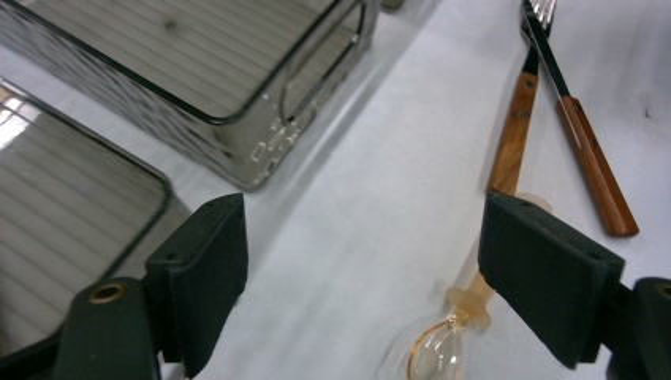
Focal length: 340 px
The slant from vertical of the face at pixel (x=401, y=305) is 90°.
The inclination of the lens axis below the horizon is 67°.
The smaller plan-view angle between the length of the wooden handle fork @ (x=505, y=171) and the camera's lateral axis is 68°.
